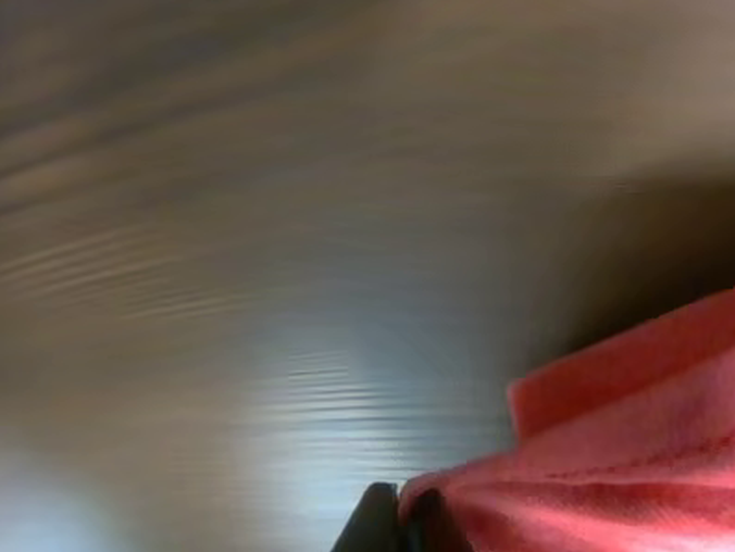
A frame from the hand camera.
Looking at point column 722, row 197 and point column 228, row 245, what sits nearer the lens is point column 722, row 197.
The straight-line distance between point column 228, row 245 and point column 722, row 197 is 4 in.
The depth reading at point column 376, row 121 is 5 in.
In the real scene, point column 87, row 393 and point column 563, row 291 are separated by 6 in, point to point.
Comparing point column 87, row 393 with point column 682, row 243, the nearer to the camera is point column 682, row 243.
